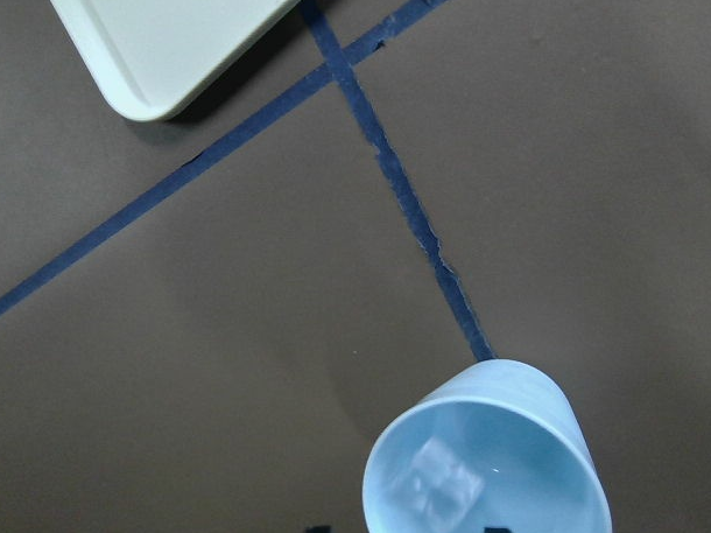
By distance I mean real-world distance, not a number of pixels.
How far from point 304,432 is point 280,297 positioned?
0.072 metres

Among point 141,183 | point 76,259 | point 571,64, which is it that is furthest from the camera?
point 76,259

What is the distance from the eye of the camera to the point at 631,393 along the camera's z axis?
0.225m

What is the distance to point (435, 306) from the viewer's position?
251mm

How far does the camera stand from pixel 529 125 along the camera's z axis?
0.749 ft

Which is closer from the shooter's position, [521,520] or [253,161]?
[521,520]

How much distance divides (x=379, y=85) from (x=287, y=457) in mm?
197

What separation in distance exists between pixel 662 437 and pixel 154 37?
0.312 m

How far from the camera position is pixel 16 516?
37.6 centimetres

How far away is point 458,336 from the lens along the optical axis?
249mm

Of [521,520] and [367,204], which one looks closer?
[521,520]

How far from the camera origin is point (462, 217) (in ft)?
0.795

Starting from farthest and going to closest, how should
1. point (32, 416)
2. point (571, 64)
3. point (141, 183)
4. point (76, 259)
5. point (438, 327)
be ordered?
point (32, 416) > point (76, 259) > point (141, 183) > point (438, 327) > point (571, 64)

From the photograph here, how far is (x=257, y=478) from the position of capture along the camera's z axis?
0.299 m

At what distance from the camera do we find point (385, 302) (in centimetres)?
26.0

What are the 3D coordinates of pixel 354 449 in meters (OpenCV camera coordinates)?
(0.000, 0.093, 0.275)

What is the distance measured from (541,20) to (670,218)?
97 millimetres

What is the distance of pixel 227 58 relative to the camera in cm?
26.4

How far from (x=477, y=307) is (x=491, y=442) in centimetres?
5.9

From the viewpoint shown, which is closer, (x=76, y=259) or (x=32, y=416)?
(x=76, y=259)

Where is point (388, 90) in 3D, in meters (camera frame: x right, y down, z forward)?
(0.015, -0.081, 0.248)

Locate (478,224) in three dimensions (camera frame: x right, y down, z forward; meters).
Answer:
(0.055, -0.019, 0.240)

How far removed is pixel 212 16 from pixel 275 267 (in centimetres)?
13.2
